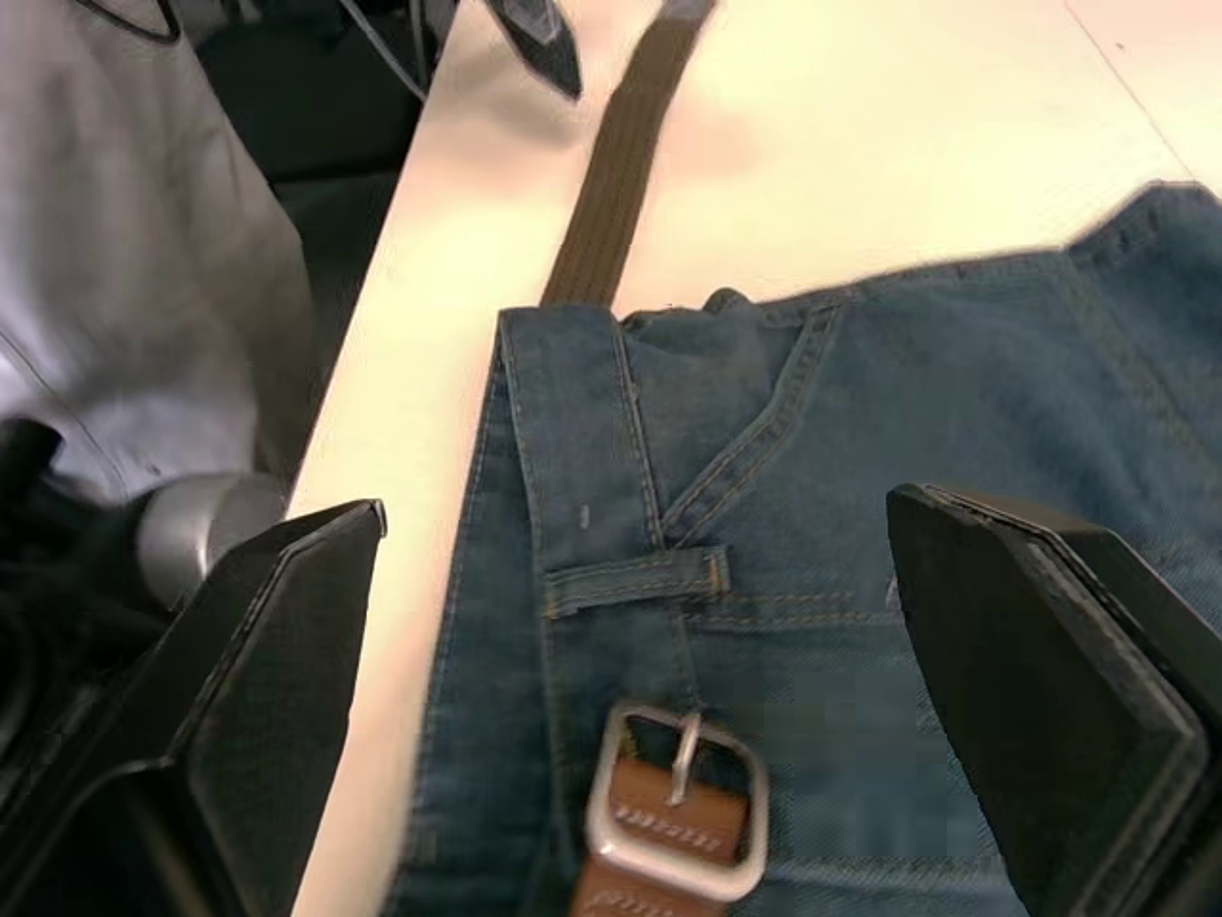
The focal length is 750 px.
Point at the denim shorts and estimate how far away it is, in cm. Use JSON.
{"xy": [673, 533], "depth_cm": 21.4}
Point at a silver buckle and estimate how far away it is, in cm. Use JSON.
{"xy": [707, 879], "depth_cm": 15.7}
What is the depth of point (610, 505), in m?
0.218
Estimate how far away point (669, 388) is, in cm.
23.8
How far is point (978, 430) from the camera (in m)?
0.234
